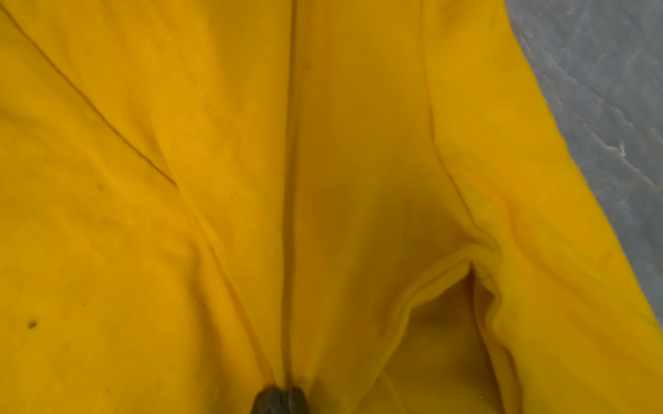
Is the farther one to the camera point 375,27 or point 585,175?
point 585,175

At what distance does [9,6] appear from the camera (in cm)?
9.5

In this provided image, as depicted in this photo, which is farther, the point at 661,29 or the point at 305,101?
the point at 661,29

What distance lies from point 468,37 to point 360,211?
0.098 meters

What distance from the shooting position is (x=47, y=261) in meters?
0.082

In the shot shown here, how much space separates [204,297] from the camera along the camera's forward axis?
9.4 centimetres

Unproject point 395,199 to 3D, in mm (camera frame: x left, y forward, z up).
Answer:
(-21, 127, 2)

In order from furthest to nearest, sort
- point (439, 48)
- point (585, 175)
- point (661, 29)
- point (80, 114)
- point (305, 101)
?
1. point (661, 29)
2. point (585, 175)
3. point (439, 48)
4. point (305, 101)
5. point (80, 114)

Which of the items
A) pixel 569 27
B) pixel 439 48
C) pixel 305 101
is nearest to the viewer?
pixel 305 101

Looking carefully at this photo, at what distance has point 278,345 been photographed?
9.6cm

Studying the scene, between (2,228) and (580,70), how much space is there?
0.259m

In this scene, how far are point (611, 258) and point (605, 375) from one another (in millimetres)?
42

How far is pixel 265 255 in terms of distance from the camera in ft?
0.337

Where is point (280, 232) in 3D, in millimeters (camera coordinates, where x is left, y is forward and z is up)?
(17, 107, -8)

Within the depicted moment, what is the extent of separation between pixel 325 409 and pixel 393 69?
0.382 ft

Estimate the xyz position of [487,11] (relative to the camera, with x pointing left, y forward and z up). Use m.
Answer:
(-0.070, 0.171, 0.083)

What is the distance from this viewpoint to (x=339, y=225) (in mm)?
117

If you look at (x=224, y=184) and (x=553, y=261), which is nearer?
(x=224, y=184)

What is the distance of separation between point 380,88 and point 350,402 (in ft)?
0.339

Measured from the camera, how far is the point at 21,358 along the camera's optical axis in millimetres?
75

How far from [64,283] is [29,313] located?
10mm

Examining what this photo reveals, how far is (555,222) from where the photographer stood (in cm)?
14.6

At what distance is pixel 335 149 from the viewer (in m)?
0.125
